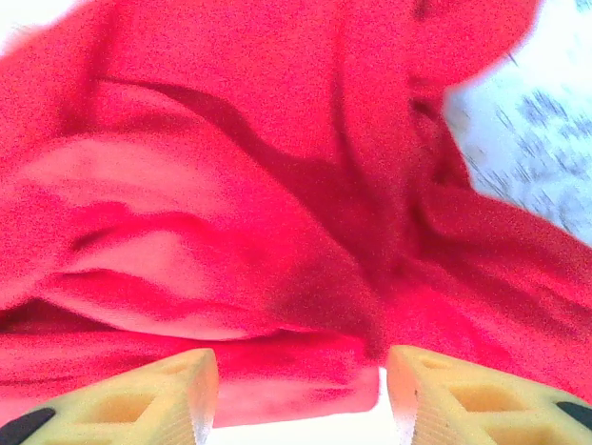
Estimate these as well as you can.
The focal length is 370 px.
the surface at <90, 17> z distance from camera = 19 cm
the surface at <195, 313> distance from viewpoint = 14 cm
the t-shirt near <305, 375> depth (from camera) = 14 cm
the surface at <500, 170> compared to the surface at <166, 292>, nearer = the surface at <166, 292>
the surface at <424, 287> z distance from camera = 17 cm
